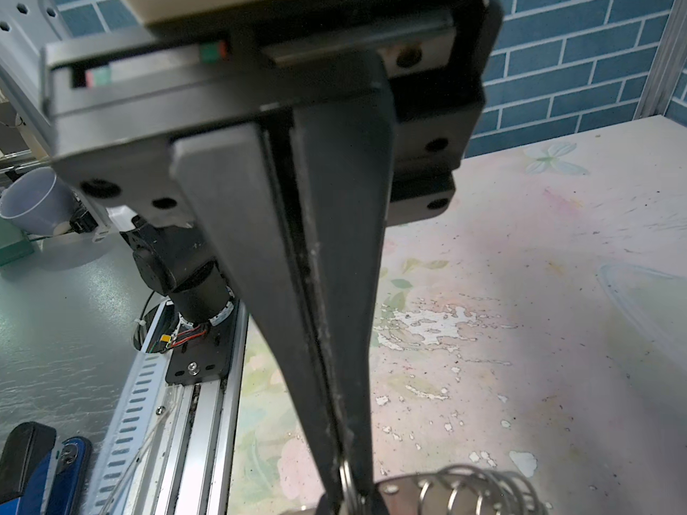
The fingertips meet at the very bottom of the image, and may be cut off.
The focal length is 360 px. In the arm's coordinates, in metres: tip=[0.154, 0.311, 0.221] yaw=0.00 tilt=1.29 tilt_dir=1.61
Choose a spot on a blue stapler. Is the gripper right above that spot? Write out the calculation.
Blue stapler: pixel (28, 510)
Where the gripper would land: (344, 505)
Offset right in the image ≈ -0.286 m
Offset up in the image ≈ 0.069 m
Image right, in the arm's axes = (cos(yaw), sin(yaw)) = (cos(0.00), sin(0.00)) = (1.000, 0.000)
Image up, in the arm's axes = (-sin(yaw), cos(yaw)) = (0.000, 1.000)
Move = offset right * image right + offset up * image up = -0.286 * (1.000, 0.000) + 0.069 * (0.000, 1.000) = (-0.286, 0.069) m
Target = tip + move = (0.154, 0.311) + (-0.286, 0.069) = (-0.132, 0.380) m
Length of the move = sqrt((-0.286)^2 + 0.069^2) = 0.294 m
Lined up (within 0.02 m)? 0.294 >= 0.02, so no
